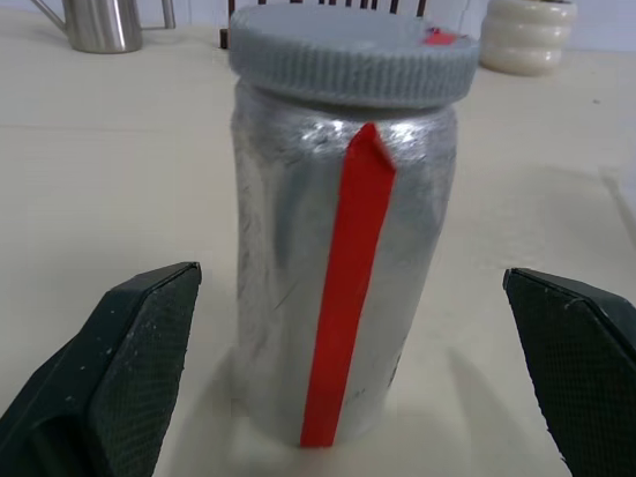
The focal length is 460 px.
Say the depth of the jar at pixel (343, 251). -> 8.0 centimeters
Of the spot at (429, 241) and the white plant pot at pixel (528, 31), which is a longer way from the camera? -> the white plant pot at pixel (528, 31)
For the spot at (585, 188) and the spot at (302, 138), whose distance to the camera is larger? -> the spot at (585, 188)
